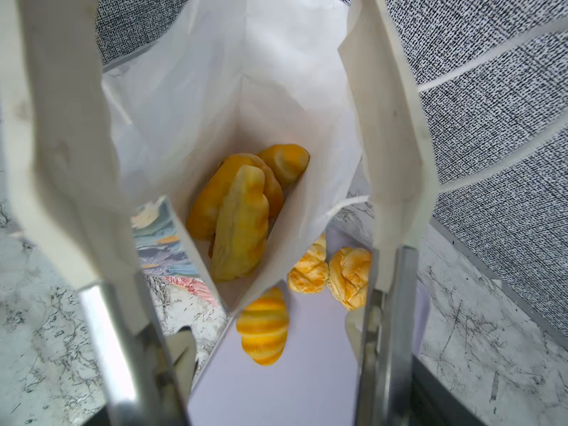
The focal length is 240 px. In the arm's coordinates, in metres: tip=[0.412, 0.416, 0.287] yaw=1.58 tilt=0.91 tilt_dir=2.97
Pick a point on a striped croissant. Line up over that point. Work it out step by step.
Striped croissant: at (262, 324)
Where the gripper would land: (242, 326)
Gap right in the image ≈ 0.023 m
Gap up in the image ≈ 0.002 m
Image right, in the arm's axes = (cos(yaw), sin(yaw)) = (cos(1.58), sin(1.58)) = (-0.009, 1.000)
Image up, in the arm's axes = (-sin(yaw), cos(yaw)) = (-1.000, -0.009)
Move = gap right × image right + gap up × image up = 0.023 × (-0.009, 1.000) + 0.002 × (-1.000, -0.009) = (-0.002, 0.023) m
New position = tip + move = (0.412, 0.416) + (-0.002, 0.023) = (0.410, 0.439) m
Distance to move = √((-0.002)² + 0.023²) = 0.023 m
Lined up to begin with (within 0.02 m)? 0.023 ≥ 0.02, so no
